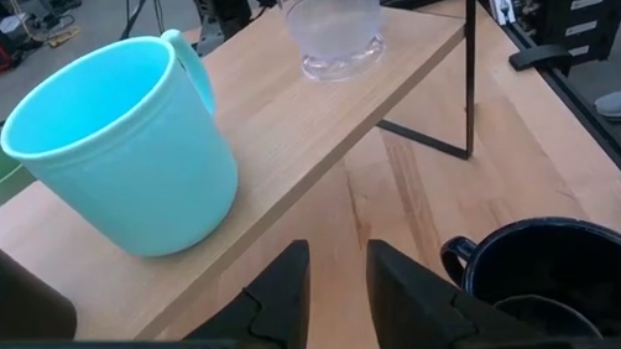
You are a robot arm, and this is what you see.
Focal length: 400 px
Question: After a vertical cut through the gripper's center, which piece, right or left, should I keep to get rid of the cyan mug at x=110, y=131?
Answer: Right.

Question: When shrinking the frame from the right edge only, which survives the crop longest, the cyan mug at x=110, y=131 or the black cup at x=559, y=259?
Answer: The cyan mug.

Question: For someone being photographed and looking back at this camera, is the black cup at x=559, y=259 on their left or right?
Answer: Left.

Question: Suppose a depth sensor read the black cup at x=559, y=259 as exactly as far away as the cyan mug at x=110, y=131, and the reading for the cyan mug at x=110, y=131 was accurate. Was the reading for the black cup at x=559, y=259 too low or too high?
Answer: Too low.

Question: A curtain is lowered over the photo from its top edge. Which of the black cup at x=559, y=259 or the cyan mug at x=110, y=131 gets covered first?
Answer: The cyan mug.

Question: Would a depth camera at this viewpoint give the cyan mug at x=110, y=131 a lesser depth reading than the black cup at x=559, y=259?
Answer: Yes.

